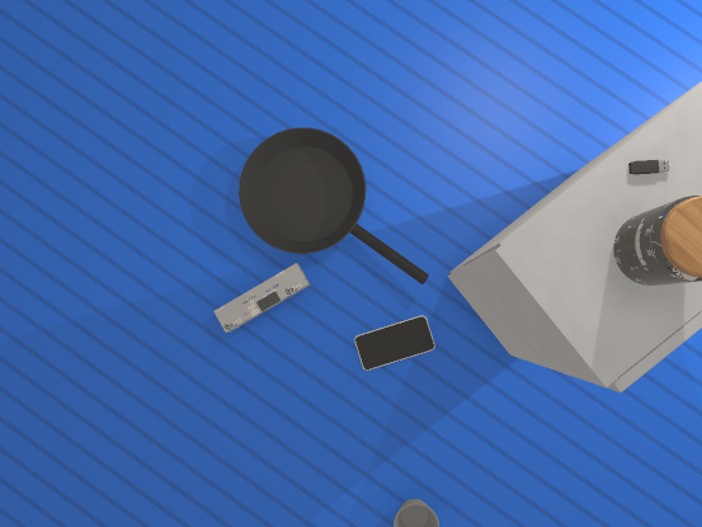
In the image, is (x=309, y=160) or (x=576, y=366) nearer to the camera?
(x=576, y=366)

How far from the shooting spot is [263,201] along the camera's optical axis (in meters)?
1.389

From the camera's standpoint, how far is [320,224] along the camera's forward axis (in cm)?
138.1

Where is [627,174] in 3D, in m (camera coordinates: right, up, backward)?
(0.307, 0.099, -0.786)

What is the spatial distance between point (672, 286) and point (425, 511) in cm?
74.2

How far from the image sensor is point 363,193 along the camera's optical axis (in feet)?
4.402

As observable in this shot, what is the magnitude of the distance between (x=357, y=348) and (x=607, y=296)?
2.139 feet

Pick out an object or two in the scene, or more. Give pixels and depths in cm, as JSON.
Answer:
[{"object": "phone", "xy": [394, 343], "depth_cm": 135.5}, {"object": "box", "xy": [262, 297], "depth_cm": 134.4}, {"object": "plug", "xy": [649, 166], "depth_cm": 77.7}, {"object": "pan", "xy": [309, 196], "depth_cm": 138.5}]

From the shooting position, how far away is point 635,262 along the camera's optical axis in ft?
2.361

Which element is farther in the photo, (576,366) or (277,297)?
(277,297)

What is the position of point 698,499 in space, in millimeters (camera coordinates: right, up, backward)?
(649, -441, -1319)

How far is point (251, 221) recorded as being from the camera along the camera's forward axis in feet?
4.440

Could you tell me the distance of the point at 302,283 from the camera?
1343mm

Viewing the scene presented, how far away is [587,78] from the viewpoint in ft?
4.531

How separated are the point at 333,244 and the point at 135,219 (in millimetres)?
396

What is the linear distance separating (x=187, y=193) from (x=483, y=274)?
671mm

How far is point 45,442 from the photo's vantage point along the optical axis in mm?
1380
